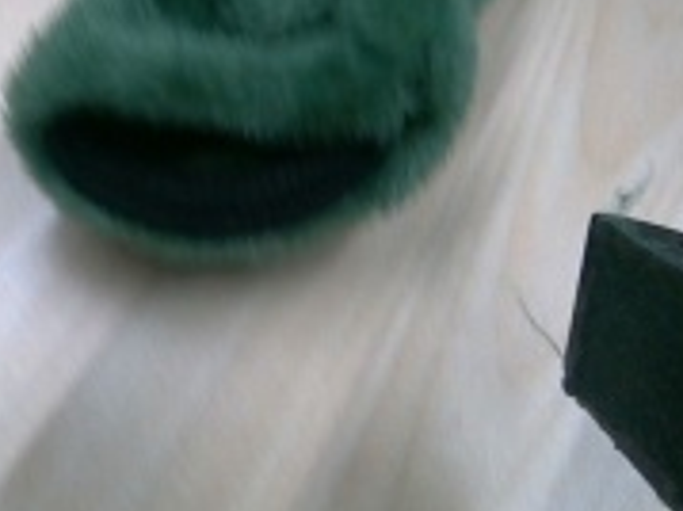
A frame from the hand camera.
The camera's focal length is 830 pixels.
i need the depth for the spot at [394, 234]
Use a full sentence. The spot at [394, 234] has a depth from the camera of 5.6 inches.
Based on this photo, what's the distance between the spot at [310, 291] and the spot at [196, 51]? Use a full sentence. The spot at [310, 291] and the spot at [196, 51] sit about 1.7 inches from each other.
Which is the more faraway one, the spot at [310, 291] or the spot at [196, 51]? Use a full sentence. Between the spot at [310, 291] and the spot at [196, 51], the one lying at greater depth is the spot at [310, 291].
Quick one: the spot at [93, 493] or the spot at [578, 234], which is farther out from the camera? Use a full sentence. When the spot at [578, 234] and the spot at [93, 493] are compared by camera distance, the farther is the spot at [578, 234].
From where this photo was taken, how far away is the spot at [36, 509]? Use a full sentence. The camera sees the spot at [36, 509] at a depth of 4.5 inches.
How far would I have to move to get from the spot at [93, 493] to the spot at [578, 234] in a straight line? Use a full sentence. The distance from the spot at [93, 493] to the spot at [578, 234] is 3.5 inches.
